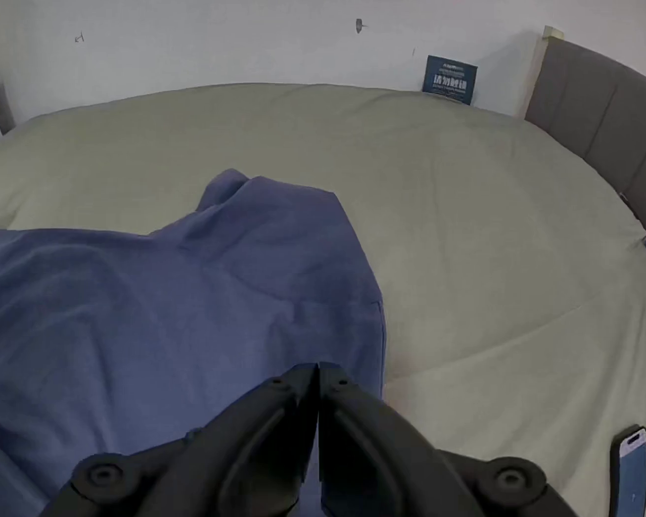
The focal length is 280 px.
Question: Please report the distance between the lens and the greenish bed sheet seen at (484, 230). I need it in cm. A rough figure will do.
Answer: 30 cm.

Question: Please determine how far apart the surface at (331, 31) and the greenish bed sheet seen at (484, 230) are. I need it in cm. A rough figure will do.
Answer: 72 cm.

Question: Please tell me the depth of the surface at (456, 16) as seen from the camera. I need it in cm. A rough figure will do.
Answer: 56 cm.

